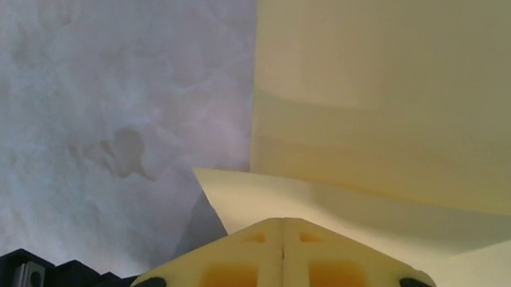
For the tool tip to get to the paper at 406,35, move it 3 cm to the right, 4 cm up and 3 cm forward.
